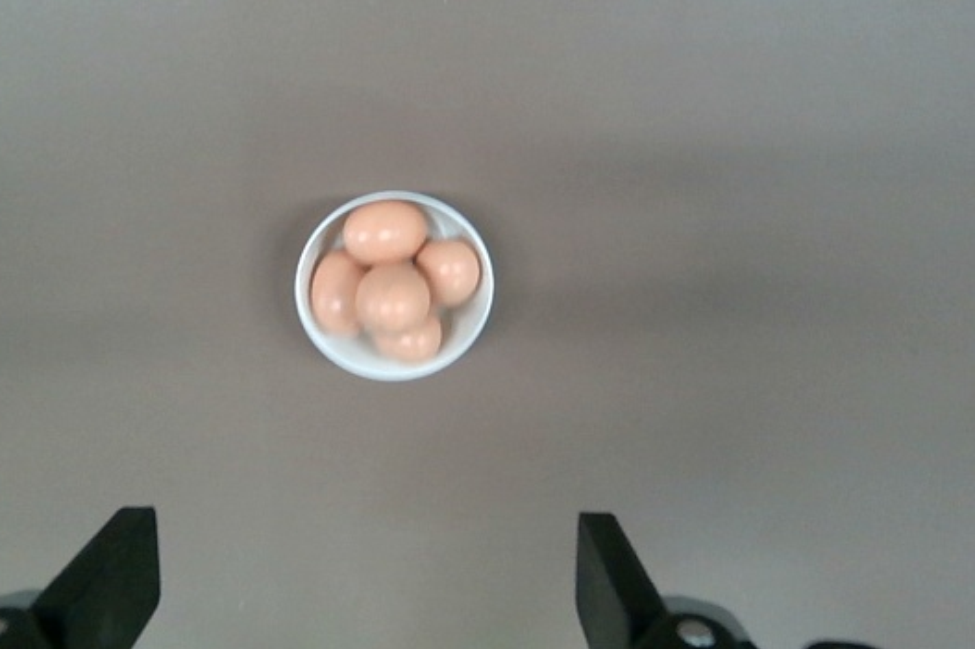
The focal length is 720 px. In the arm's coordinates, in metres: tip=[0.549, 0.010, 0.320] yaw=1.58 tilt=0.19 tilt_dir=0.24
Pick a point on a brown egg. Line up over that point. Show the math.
Brown egg: pixel (385, 232)
Where the gripper would land: (376, 236)
Offset right in the picture ≈ 0.005 m
Offset up in the picture ≈ 0.003 m
Picture right, in the arm's axes = (cos(yaw), sin(yaw)) = (cos(1.58), sin(1.58)) = (-0.009, 1.000)
Picture up, in the arm's axes = (-sin(yaw), cos(yaw)) = (-1.000, -0.009)
Move = offset right * picture right + offset up * picture up = 0.005 * (-0.009, 1.000) + 0.003 * (-1.000, -0.009) = (-0.003, 0.005) m
New position = tip + move = (0.549, 0.010) + (-0.003, 0.005) = (0.546, 0.015) m
Length of the move = sqrt((-0.003)^2 + 0.005^2) = 0.006 m
Lined up before moving (within 0.02 m)? 0.006 < 0.02, so yes
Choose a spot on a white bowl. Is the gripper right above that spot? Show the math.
White bowl: pixel (356, 355)
Where the gripper would land: (376, 236)
Offset right in the picture ≈ -0.017 m
Offset up in the picture ≈ -0.081 m
Picture right, in the arm's axes = (cos(yaw), sin(yaw)) = (cos(1.58), sin(1.58)) = (-0.009, 1.000)
Picture up, in the arm's axes = (-sin(yaw), cos(yaw)) = (-1.000, -0.009)
Move = offset right * picture right + offset up * picture up = -0.017 * (-0.009, 1.000) + (-0.081) * (-1.000, -0.009) = (0.081, -0.016) m
New position = tip + move = (0.549, 0.010) + (0.081, -0.016) = (0.630, -0.006) m
Length of the move = sqrt(0.081^2 + (-0.016)^2) = 0.083 m
Lined up (within 0.02 m)? 0.083 >= 0.02, so no
